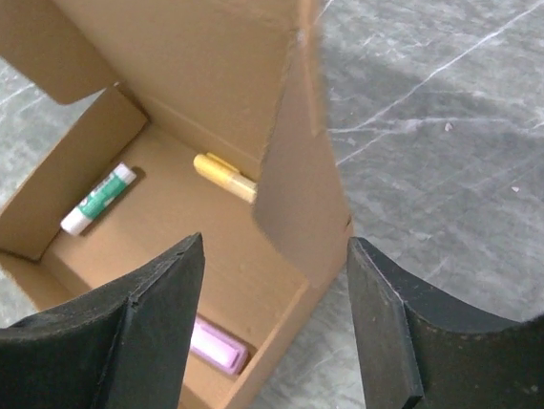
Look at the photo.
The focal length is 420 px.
toward the box at (x=187, y=38), the camera-relative depth direction for the yellow highlighter at (x=212, y=167): closer
As viewed by the camera, the gripper fingers sit, relative to the pink highlighter at (x=215, y=346), on the right.
The yellow highlighter at (x=212, y=167) is the target; the vertical direction the box at (x=187, y=38) needs to travel in the image is down.
